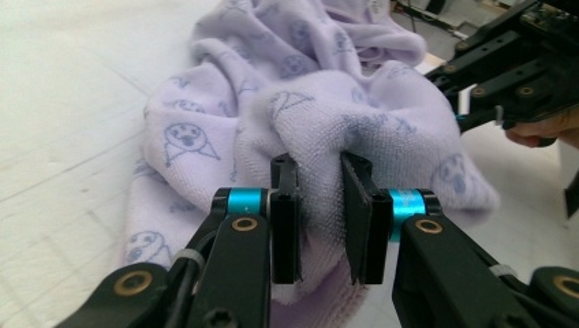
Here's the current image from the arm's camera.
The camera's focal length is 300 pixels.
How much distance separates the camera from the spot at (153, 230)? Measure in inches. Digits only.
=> 4.8
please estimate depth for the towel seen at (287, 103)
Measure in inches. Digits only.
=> 4.2
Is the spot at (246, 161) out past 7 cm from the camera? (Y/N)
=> Y.
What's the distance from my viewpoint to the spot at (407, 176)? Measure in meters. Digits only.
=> 0.098
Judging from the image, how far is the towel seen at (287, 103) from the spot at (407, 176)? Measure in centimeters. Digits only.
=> 4.8
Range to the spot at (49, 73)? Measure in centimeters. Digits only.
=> 21.7
